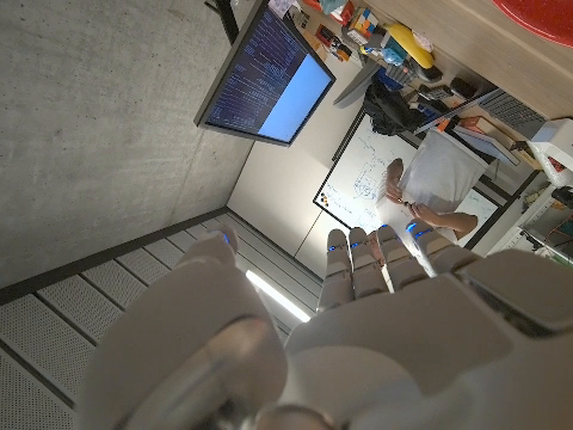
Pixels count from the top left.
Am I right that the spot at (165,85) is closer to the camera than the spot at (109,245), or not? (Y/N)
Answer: Y.
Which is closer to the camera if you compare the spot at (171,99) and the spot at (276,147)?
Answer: The spot at (171,99).
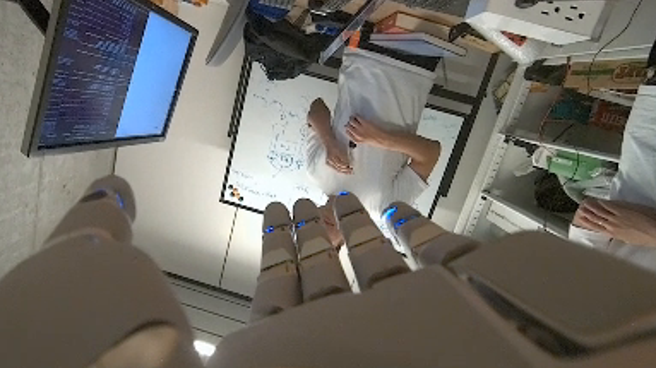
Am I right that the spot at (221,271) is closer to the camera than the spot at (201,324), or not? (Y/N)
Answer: N.
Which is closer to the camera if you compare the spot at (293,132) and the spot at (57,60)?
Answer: The spot at (57,60).
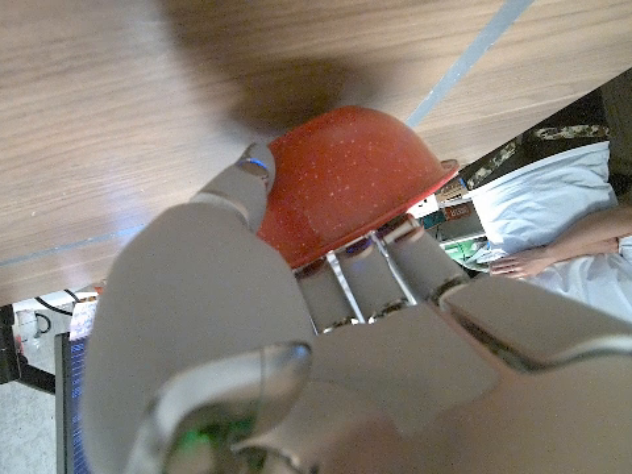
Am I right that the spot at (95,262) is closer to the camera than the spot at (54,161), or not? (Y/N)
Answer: N.
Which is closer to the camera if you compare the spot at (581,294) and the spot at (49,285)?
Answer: The spot at (49,285).
